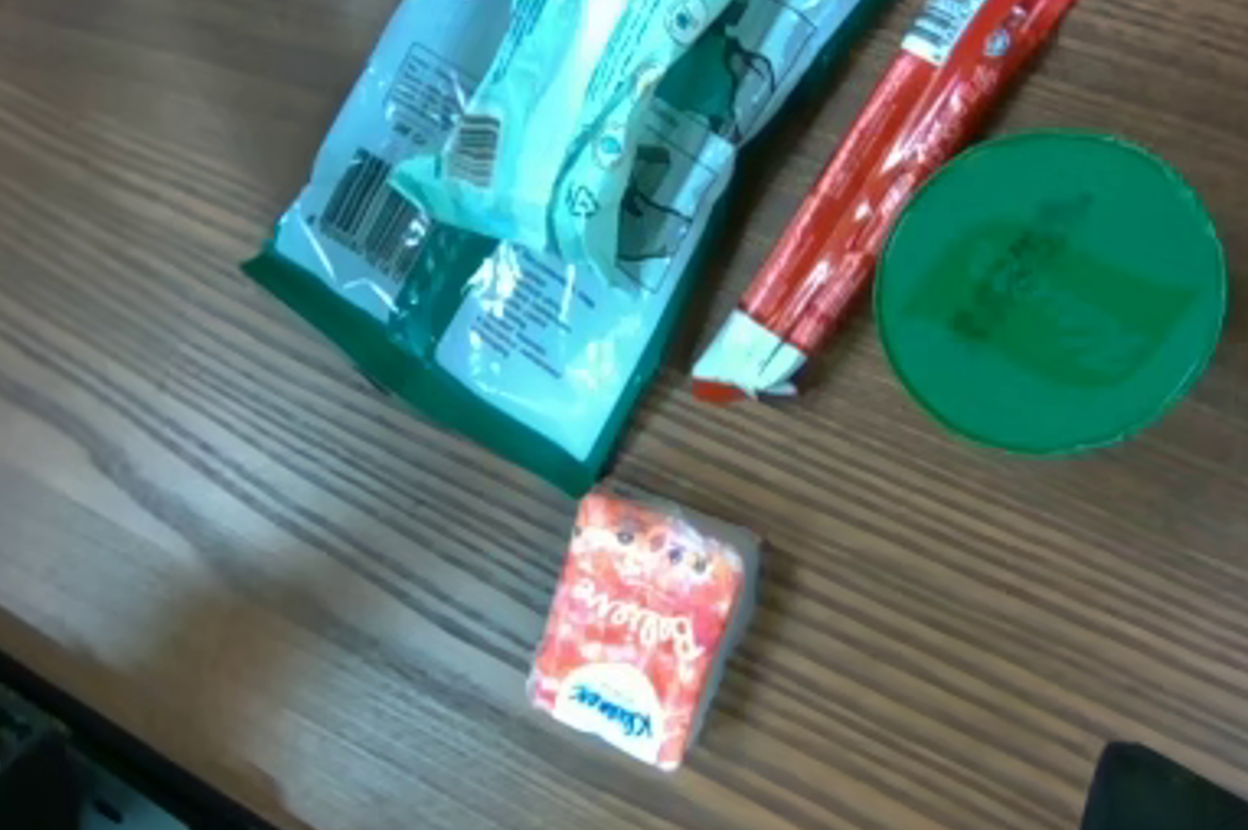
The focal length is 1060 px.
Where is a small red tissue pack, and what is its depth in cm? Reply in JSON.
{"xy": [648, 632], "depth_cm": 31.6}
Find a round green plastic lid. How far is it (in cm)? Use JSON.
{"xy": [1053, 289], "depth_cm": 21.0}
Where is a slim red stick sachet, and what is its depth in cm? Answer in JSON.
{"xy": [890, 155], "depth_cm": 28.7}
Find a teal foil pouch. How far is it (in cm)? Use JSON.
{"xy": [589, 99], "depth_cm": 28.0}
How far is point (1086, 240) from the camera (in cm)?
20.7
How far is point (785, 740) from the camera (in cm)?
32.9
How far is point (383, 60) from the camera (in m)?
0.334
